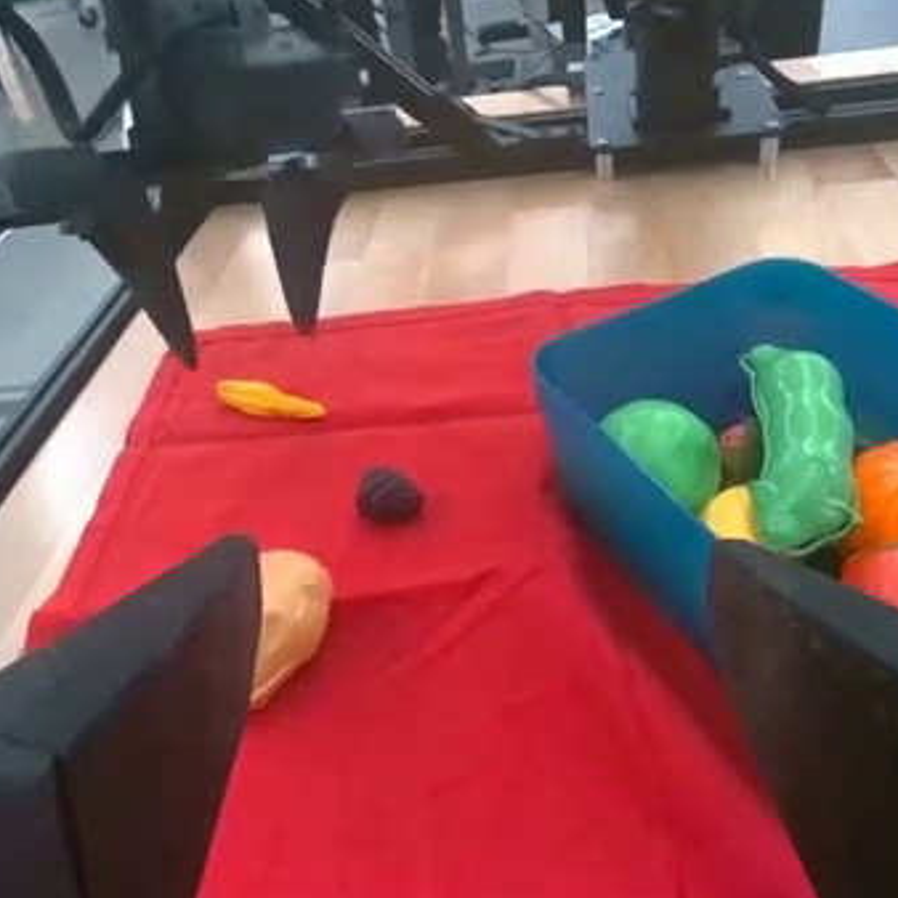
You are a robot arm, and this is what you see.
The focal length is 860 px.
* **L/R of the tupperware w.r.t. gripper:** Right
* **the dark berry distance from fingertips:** 24.4 cm
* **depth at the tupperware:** 26.3 cm
